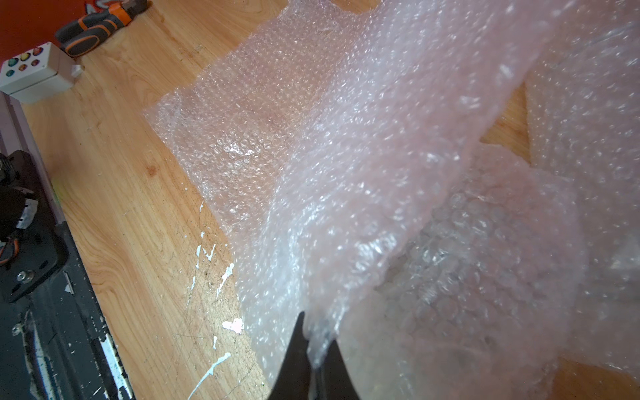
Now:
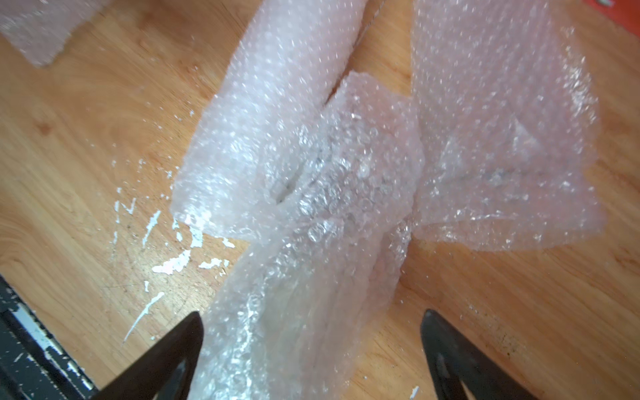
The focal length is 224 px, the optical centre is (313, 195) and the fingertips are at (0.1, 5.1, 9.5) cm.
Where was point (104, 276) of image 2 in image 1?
[178, 323]
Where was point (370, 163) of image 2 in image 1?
[516, 268]
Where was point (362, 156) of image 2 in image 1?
[505, 258]
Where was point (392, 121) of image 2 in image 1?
[544, 212]
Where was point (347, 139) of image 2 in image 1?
[481, 231]
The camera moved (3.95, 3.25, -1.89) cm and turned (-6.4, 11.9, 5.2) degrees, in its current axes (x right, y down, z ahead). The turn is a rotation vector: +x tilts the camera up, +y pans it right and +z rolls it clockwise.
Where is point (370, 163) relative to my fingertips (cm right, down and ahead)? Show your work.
Same point in image 1: (516, 268)
Lens distortion: small
With the camera's turn undone = (516, 268) rotated by (6.4, -11.9, -5.2) degrees = (444, 219)
Disparity in x = 444 - 370 = 74 px
Pixels from centre = 444 - 313 = 131 px
Depth = (focal length * move right - pixels from centre * move ahead) / disparity = (224 * 3.95 - 131 * (-1.89)) / 74 = (884.8 - (-247.59)) / 74 = 1132.39 / 74 = 15.3 cm
Right of the camera = (x - centre x) * depth / focal length = (370 - 313) * 15.3 / 224 = 3.9 cm
Down from the camera = (y - centre y) * depth / focal length = (163 - 195) * 15.3 / 224 = -2.2 cm
Offset = (right, down, depth) - fingertips = (3.9, -2.2, 15.3) - (0.1, 5.1, 9.5) = (3.8, -7.3, 5.8) cm
Would closing now pinch that exact spot? no
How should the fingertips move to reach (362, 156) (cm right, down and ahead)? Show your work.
Same point in image 1: (505, 258)
Lens distortion: small
With the camera's turn undone = (505, 258) rotated by (6.4, -11.9, -5.2) degrees = (436, 212)
Disparity in x = 436 - 362 = 74 px
Pixels from centre = 436 - 313 = 123 px
Depth = (focal length * move right - pixels from centre * move ahead) / disparity = (224 * 3.95 - 123 * (-1.89)) / 74 = (884.8 - (-232.47)) / 74 = 1117.27 / 74 = 15.1 cm
Right of the camera = (x - centre x) * depth / focal length = (362 - 313) * 15.1 / 224 = 3.3 cm
Down from the camera = (y - centre y) * depth / focal length = (156 - 195) * 15.1 / 224 = -2.6 cm
Offset = (right, down, depth) - fingertips = (3.3, -2.6, 15.1) - (0.1, 5.1, 9.5) = (3.2, -7.7, 5.6) cm
Would closing now pinch that exact spot? no
